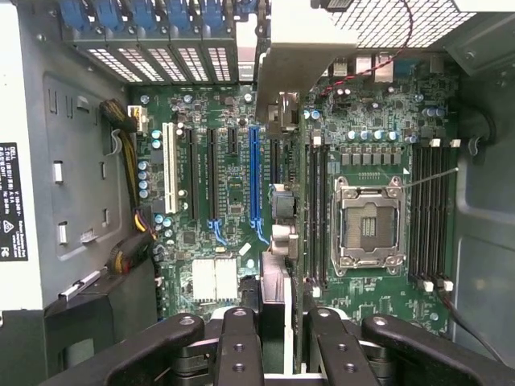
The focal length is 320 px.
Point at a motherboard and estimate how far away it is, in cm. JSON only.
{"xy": [372, 138], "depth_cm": 31.4}
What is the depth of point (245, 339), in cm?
8.9
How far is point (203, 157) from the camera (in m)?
0.313
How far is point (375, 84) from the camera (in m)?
0.305
